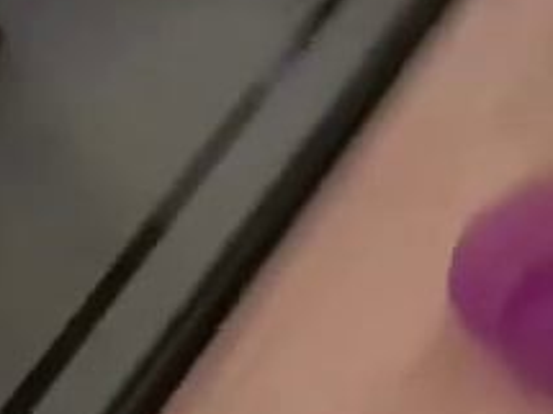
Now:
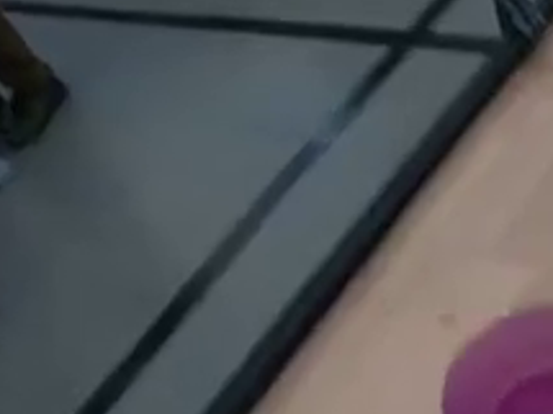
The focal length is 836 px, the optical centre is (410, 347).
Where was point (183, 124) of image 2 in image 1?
[129, 60]
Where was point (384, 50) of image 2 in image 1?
out of view
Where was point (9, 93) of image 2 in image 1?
out of view
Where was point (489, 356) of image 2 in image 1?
[501, 230]
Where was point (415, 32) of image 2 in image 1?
out of view
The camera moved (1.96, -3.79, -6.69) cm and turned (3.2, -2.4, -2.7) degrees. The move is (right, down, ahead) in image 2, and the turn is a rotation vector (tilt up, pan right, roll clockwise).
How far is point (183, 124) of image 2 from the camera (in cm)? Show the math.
In image 1: (129, 60)
Lens distortion: small
Corrected for the turn = (129, 60) rotated by (-3.2, 2.4, 2.7) degrees = (184, 103)
Disparity in y = 103 - 124 = -21 px
Pixels from centre = 103 - 347 = -244 px
Depth = (focal length * move down - pixels from centre * move ahead) / disparity = (836 * (-3.79) - (-244) * (-6.69)) / (-21) = (-3168.44 - 1632.36) / (-21) = -4800.8 / (-21) = 228.6 cm
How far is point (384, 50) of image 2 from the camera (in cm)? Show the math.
In image 1: out of view, so can't triangulate
Estimated depth ~ 216.6 cm
